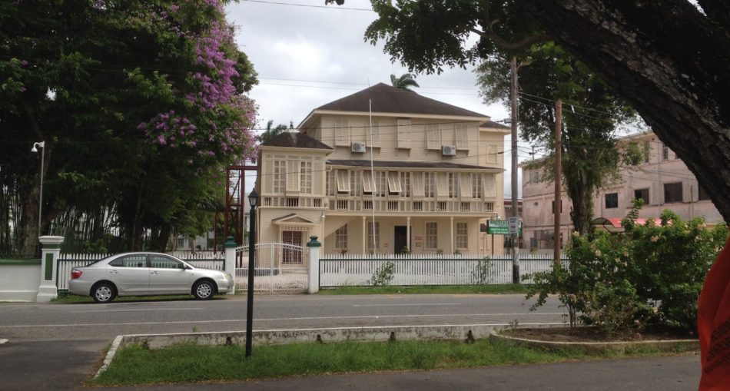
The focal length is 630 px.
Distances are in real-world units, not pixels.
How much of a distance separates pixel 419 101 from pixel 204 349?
3378 centimetres

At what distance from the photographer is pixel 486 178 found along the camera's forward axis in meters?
38.8

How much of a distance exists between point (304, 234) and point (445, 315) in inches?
817

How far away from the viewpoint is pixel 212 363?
25.5 ft

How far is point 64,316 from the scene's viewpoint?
1424 centimetres

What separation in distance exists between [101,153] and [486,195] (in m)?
23.6

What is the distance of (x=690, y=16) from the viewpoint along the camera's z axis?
2.97 m

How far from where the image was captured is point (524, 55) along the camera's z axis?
8.91 m

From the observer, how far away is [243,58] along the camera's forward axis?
1095 inches

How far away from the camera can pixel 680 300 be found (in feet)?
32.2

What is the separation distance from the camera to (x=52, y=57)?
20.7 m

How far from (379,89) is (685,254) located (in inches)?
1265

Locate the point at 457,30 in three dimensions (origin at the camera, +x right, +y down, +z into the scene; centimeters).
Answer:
(123, -219, 827)

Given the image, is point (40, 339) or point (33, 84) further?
point (33, 84)

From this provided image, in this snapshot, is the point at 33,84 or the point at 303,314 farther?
the point at 33,84

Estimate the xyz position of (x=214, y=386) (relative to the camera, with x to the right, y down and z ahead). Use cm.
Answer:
(-172, 217, 711)

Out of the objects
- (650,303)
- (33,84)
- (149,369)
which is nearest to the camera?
(149,369)

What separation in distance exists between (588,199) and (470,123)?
9.93 m

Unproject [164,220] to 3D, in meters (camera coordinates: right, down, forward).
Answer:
(-9.20, 1.13, 28.75)

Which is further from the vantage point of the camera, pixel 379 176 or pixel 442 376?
pixel 379 176

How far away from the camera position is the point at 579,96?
30.0 metres

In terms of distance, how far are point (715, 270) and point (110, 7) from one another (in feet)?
73.7

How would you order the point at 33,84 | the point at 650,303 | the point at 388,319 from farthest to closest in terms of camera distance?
1. the point at 33,84
2. the point at 388,319
3. the point at 650,303
